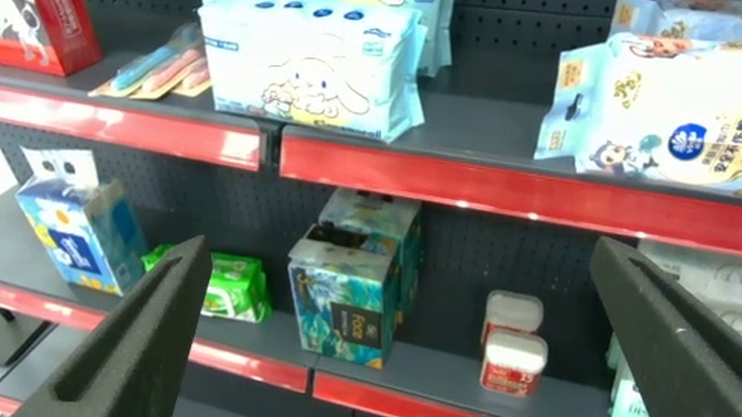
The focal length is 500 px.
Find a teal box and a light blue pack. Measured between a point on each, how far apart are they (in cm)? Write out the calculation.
Teal box: pixel (342, 264), depth ≈ 65.1 cm
Light blue pack: pixel (322, 73), depth ≈ 45.0 cm
Gap across the image ≈ 16.9 cm
Depth gap = 65.1 − 45.0 = 20.1 cm
Straight-line distance = √(gap across the image² + depth gap²) = √(16.9² + 20.1²) = 26.3 cm
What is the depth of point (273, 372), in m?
0.77
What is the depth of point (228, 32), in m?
0.46
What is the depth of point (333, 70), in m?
0.45
